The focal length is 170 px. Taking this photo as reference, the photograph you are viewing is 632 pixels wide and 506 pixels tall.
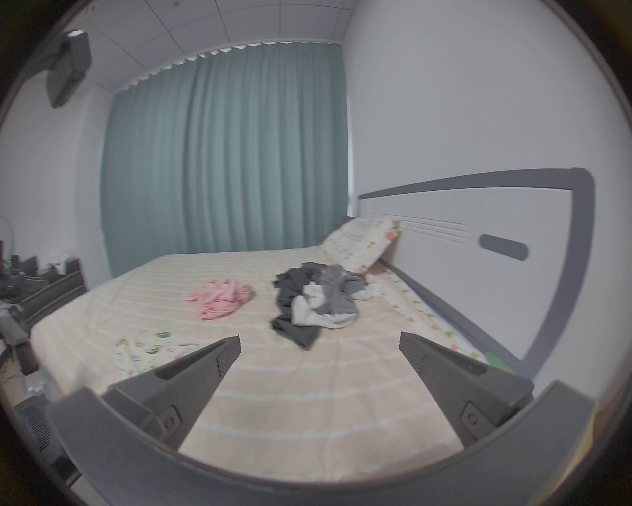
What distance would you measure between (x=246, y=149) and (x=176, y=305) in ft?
5.171

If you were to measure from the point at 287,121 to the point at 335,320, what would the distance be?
187.3 centimetres

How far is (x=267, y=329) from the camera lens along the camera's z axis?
47.7cm

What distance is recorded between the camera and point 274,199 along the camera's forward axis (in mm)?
1652

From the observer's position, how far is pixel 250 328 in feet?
1.562

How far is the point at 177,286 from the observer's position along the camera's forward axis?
2.453 feet

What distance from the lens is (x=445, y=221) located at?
516 mm

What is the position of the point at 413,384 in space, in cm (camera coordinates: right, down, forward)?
(20.7, 27.6, 27.0)

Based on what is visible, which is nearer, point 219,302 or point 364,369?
point 364,369

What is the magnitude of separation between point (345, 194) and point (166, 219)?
2.000 metres

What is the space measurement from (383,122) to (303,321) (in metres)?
1.218

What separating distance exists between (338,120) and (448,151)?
1538 mm

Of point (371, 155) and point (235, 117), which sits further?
point (235, 117)

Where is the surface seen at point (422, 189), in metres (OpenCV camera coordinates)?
(0.457, -0.269, 0.629)

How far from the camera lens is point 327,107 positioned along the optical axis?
4.869 ft

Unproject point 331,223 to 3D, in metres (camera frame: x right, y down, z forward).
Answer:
(0.179, -0.328, 1.882)

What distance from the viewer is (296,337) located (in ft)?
1.342

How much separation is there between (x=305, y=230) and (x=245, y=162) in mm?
945

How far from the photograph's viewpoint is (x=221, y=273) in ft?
3.087

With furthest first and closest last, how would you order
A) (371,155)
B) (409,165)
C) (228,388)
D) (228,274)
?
1. (371,155)
2. (228,274)
3. (409,165)
4. (228,388)

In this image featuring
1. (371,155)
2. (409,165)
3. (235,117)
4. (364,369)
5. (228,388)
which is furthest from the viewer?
(235,117)

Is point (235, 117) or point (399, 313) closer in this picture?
point (399, 313)

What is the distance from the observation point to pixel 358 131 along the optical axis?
133.9cm
